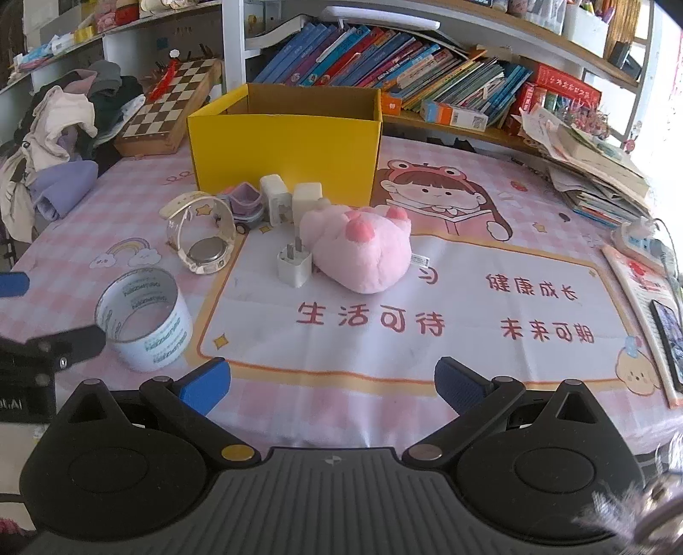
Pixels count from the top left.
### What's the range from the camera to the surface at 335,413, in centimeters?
Looks like 21.6 centimeters.

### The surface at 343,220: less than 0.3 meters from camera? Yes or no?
Yes.

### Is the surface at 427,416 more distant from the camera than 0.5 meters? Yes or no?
No.

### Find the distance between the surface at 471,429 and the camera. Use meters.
Estimated at 0.062 meters.

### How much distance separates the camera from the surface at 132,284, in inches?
Looks like 9.8 inches.

